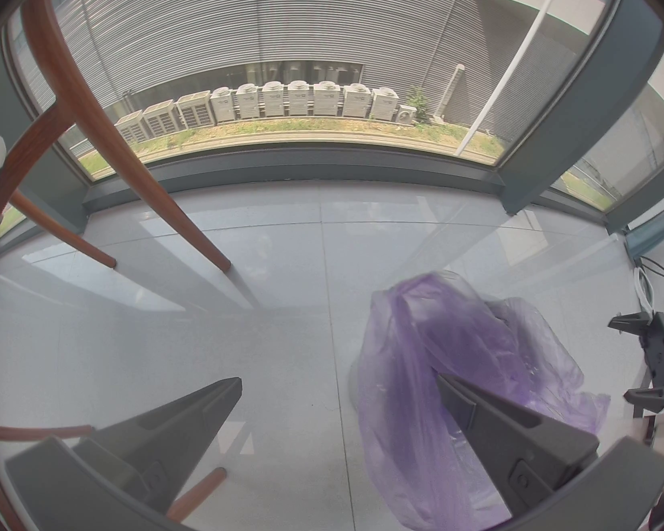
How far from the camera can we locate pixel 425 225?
51.4 centimetres

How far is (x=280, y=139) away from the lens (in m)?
0.50

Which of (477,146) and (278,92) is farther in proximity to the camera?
(477,146)

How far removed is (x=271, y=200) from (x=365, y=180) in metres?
0.26

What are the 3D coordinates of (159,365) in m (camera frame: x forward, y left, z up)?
(0.319, 0.351, -0.197)

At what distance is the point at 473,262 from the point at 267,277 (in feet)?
1.69

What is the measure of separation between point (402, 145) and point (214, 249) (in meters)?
0.56

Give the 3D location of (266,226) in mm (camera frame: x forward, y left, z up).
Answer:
(465, 151, 91)

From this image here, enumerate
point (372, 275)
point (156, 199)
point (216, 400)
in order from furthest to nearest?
point (372, 275)
point (156, 199)
point (216, 400)

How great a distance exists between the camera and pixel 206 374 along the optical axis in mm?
329

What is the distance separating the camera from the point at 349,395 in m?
0.35

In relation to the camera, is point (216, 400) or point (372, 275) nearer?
point (216, 400)

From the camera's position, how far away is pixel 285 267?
1.415ft

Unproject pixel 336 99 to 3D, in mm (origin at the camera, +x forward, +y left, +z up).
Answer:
(418, -9, 394)

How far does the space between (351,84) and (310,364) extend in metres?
0.60

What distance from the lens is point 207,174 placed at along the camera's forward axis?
0.46m

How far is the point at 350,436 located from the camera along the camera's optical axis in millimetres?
315

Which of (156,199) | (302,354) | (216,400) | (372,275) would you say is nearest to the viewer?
(216,400)

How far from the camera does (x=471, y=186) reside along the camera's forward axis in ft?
1.90

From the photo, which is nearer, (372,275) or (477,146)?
(372,275)

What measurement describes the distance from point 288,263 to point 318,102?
1.269 ft

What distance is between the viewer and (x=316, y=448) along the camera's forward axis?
0.986 feet

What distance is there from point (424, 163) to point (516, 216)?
422 millimetres
